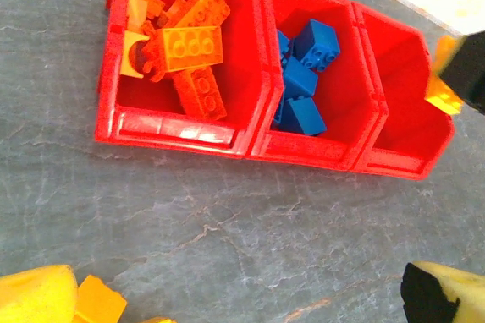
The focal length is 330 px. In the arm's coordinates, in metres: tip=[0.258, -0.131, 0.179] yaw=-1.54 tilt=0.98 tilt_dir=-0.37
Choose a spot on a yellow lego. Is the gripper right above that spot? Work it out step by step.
Yellow lego: pixel (100, 306)
Going straight down, the gripper lands at: (122, 294)
Gap right in the picture ≈ -0.014 m
Gap up in the picture ≈ -0.007 m
Picture right, in the arm's axes = (cos(yaw), sin(yaw)) = (cos(-1.54), sin(-1.54)) = (0.031, -1.000)
Picture up, in the arm's axes = (-sin(yaw), cos(yaw)) = (1.000, 0.031)
Move = gap right × picture right + gap up × picture up = -0.014 × (0.031, -1.000) + (-0.007) × (1.000, 0.031) = (-0.007, 0.014) m
Goal = tip + move = (0.258, -0.131) + (-0.007, 0.014) = (0.251, -0.117) m
Distance to move = √((-0.007)² + 0.014²) = 0.016 m
Lined up (within 0.02 m)? 0.016 < 0.02, so yes
